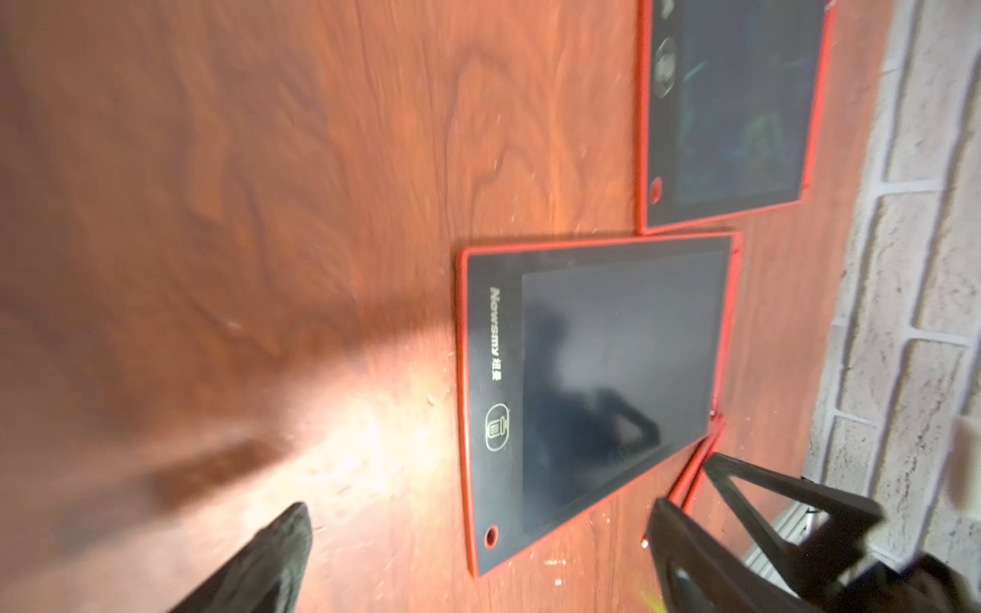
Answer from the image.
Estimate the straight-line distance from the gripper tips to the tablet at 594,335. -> approx. 4.1 inches
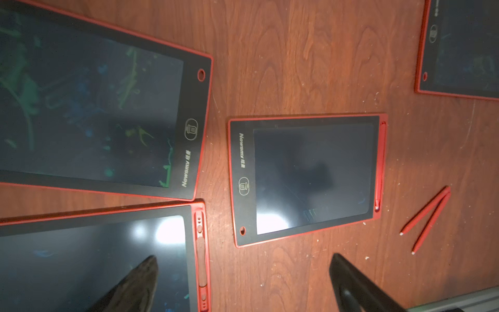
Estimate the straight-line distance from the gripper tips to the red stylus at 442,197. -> approx. 14.7 inches
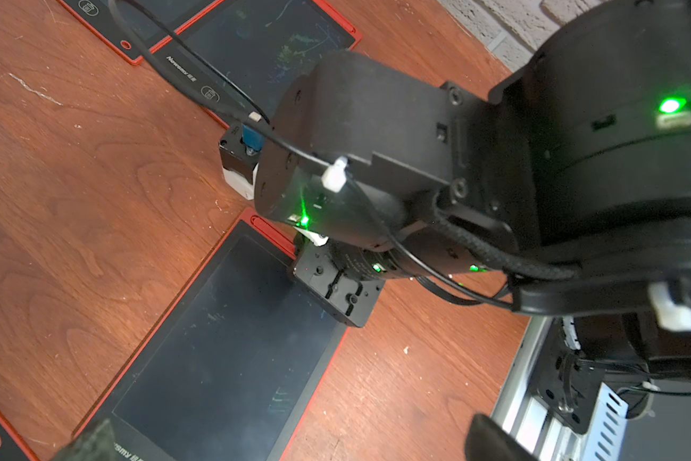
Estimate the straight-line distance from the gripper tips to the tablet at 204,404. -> approx. 8.8 inches
